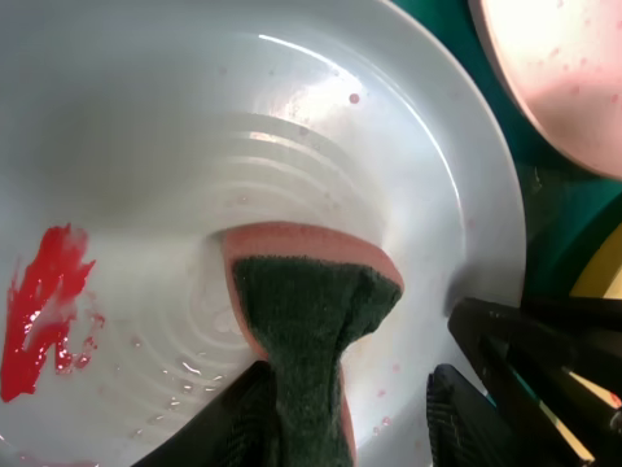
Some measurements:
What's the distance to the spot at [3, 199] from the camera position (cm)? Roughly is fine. approximately 11 centimetres
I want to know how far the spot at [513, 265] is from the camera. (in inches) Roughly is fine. approximately 5 inches
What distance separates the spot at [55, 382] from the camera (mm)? approximately 130 millimetres
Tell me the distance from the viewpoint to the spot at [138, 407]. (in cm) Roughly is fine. approximately 14 centimetres
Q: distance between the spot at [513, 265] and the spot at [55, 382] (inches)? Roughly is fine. approximately 6 inches
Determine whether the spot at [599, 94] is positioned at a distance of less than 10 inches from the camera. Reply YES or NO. YES
